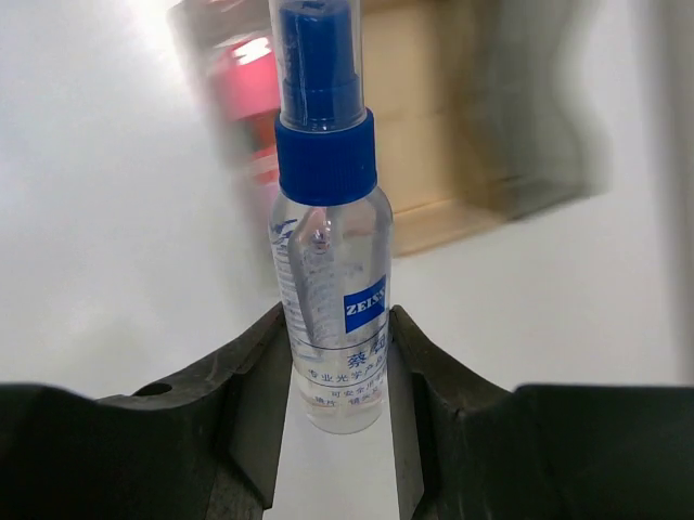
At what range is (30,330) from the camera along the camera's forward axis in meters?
0.282

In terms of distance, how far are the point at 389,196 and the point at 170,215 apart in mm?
156

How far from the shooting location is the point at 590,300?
0.411 meters

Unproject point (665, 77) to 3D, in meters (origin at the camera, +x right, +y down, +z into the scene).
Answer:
(0.263, -0.153, 0.359)

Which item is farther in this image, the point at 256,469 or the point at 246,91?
the point at 246,91

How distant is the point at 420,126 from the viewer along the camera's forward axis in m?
0.313

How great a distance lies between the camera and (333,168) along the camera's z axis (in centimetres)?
9.3

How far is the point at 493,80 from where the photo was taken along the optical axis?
0.320 m

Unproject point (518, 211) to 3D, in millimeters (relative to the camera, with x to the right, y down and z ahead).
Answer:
(108, -30, 283)

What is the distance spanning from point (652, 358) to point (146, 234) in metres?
0.512

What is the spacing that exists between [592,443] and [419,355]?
0.065 meters

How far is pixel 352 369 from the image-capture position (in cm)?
12.2

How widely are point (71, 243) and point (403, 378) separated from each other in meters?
0.271

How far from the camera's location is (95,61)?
250mm

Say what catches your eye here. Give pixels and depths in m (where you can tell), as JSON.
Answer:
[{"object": "clear blue-capped bottle", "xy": [331, 261]}, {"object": "blurred tray", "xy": [455, 120], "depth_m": 0.315}]

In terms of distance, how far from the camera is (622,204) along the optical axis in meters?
0.388

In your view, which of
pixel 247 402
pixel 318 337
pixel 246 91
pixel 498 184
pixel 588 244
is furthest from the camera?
pixel 588 244

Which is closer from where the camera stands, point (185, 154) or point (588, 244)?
point (185, 154)
